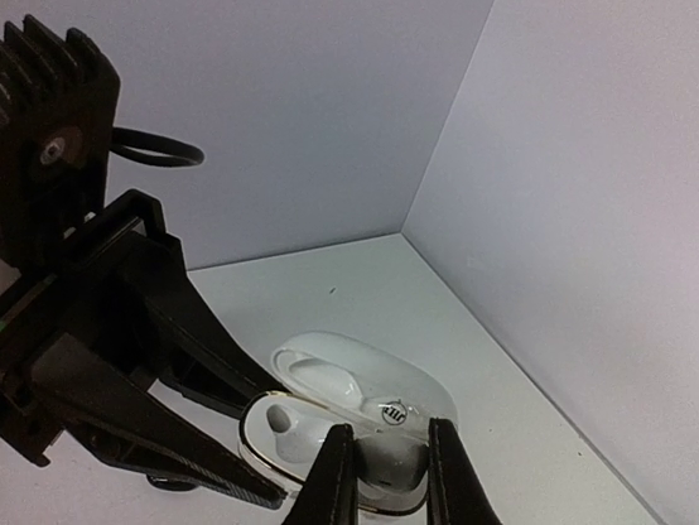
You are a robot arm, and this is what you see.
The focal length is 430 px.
Determine if the end effector, advanced 4.1 cm along its pointing direction, would still be short of the charging case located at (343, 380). (yes/no)
Answer:
no
To center the gripper on the charging case, go left or right?
Answer:
left
